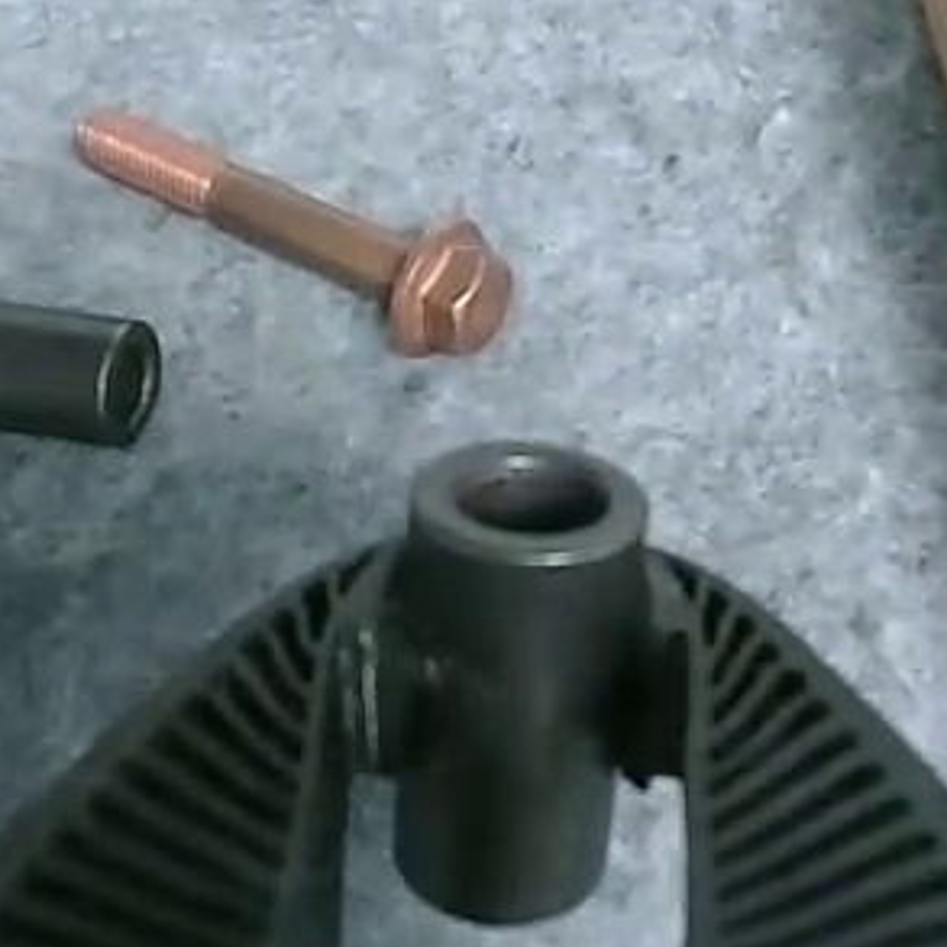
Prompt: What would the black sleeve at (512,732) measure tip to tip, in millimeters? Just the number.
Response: 41

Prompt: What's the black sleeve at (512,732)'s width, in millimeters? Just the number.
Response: 25

